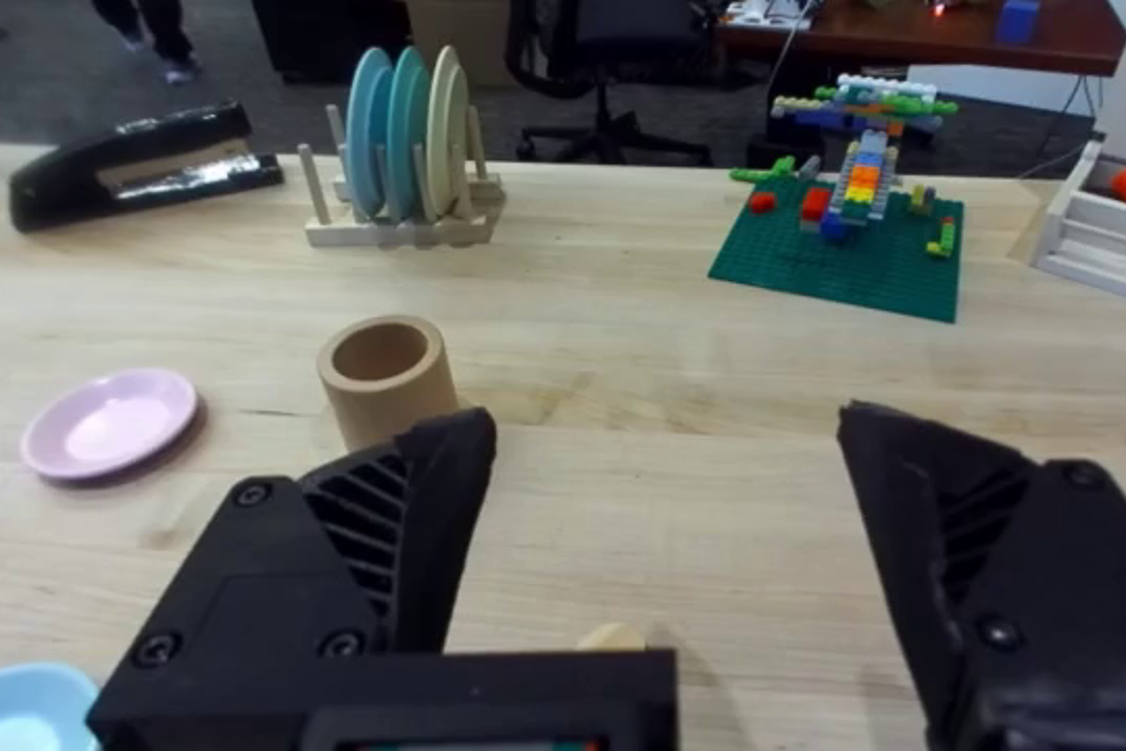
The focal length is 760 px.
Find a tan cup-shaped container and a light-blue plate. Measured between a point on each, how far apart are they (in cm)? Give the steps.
Tan cup-shaped container: at (395, 355), depth ≈ 38.9 cm
Light-blue plate: at (368, 103), depth ≈ 48.6 cm
Gap in the image plane ≈ 17.0 cm
Depth gap = 48.6 − 38.9 = 9.7 cm
Total distance = √(gap in the image plane² + depth gap²) = √(17.0² + 9.7²) = 19.6 cm
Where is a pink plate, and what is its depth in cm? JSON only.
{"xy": [121, 416], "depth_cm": 40.3}
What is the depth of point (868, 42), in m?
1.242
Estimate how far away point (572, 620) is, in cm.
31.7
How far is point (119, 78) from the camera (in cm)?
312.1
